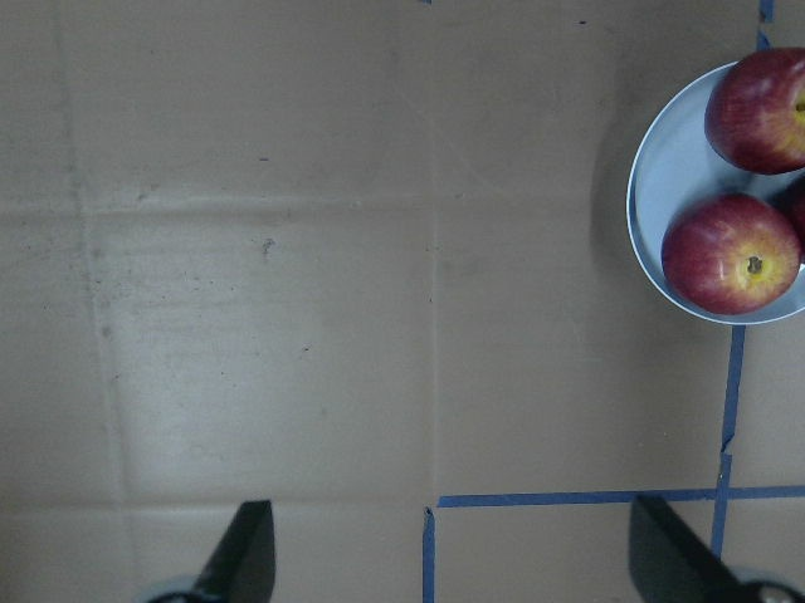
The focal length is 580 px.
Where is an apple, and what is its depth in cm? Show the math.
Pixel: (731, 250)
Edge pixels: (703, 200), (757, 308)
Apparent size = sqrt((757 - 703)**2 + (308 - 200)**2) = 121 px
Actual size ~ 7.8 cm
Depth = focal length * actual size / apparent size = 580 * 7.8 / 121 = 37.4 cm
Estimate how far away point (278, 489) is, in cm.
46.6
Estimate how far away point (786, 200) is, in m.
0.408
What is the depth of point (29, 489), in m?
0.461
